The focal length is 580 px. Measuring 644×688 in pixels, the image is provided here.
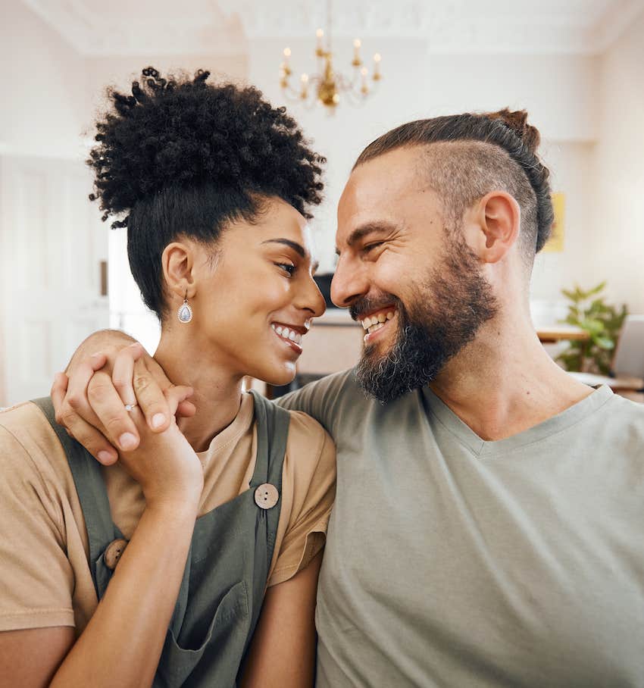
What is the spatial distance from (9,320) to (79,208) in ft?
4.42

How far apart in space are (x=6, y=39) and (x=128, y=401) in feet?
19.0

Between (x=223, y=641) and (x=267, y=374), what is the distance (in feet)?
1.64

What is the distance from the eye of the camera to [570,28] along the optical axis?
247 inches

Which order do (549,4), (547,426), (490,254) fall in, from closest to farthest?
1. (547,426)
2. (490,254)
3. (549,4)

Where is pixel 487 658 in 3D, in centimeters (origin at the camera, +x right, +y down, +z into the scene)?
(25, 47, 87)

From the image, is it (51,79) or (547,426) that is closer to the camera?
(547,426)

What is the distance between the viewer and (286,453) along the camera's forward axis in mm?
1171

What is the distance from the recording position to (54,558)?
92 centimetres

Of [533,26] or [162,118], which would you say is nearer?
[162,118]

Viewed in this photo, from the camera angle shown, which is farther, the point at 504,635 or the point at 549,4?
the point at 549,4

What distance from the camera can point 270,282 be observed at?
1174 mm

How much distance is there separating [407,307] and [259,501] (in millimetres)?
483

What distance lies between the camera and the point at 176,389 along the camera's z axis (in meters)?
1.06

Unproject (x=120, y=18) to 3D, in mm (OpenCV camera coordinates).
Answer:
(-2230, -3594, 6379)

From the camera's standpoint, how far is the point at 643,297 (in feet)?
18.7

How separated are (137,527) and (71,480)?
0.14 metres

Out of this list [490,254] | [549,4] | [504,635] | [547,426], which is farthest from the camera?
[549,4]

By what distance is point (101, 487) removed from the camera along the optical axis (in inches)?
39.4

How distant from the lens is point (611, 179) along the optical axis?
630cm

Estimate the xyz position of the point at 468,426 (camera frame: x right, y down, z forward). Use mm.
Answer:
(292, 165, 1148)

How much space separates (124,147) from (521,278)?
3.00ft

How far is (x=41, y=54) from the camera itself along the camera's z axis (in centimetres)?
587
